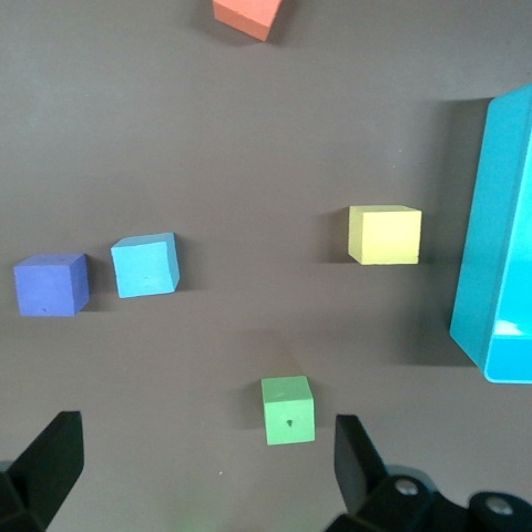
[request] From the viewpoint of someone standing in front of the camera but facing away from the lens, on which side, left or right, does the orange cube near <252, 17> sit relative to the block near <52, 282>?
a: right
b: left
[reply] a
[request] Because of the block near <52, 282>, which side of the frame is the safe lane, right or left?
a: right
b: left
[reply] a
